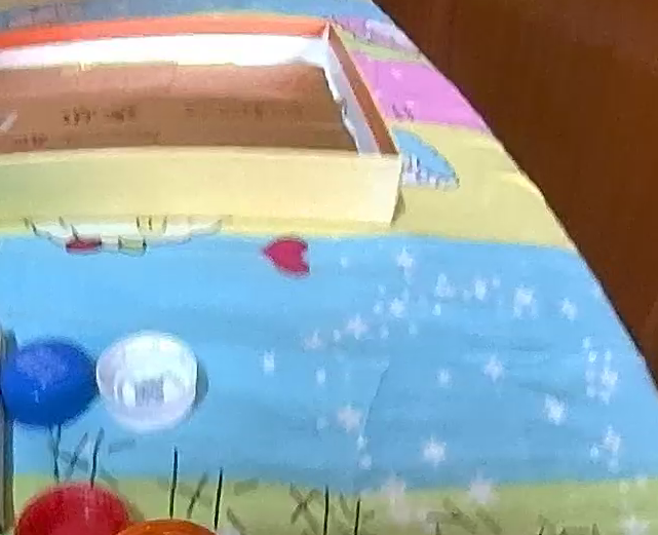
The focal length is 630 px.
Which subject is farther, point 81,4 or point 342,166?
point 81,4

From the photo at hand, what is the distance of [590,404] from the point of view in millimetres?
213

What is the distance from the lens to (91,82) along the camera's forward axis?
15.77 inches

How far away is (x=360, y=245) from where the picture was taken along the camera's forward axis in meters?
0.27

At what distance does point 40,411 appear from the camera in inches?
6.67

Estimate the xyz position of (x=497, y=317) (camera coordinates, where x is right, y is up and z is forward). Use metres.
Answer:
(0.067, -0.017, 0.243)

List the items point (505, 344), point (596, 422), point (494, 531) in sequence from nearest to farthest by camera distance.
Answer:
point (494, 531) < point (596, 422) < point (505, 344)

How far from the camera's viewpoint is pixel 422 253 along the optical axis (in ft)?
0.89

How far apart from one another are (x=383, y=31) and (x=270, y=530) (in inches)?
20.22

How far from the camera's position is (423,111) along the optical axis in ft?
1.33

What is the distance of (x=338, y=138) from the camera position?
1.115 feet

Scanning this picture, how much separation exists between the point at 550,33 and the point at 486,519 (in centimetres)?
58.4

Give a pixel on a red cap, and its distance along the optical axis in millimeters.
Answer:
(64,522), 140 millimeters

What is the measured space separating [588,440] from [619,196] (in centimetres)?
44.7

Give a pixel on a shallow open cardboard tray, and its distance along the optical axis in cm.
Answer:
[94, 198], 25.9 cm

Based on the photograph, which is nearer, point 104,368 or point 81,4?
point 104,368

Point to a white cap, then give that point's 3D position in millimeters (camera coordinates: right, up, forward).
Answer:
(148, 380), at (-54, -34, 182)

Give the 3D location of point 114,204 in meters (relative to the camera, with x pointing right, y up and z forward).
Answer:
(-0.091, 0.029, 0.263)

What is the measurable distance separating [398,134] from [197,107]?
0.12 m

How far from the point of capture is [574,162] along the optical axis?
2.067ft

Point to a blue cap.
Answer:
(48, 380)
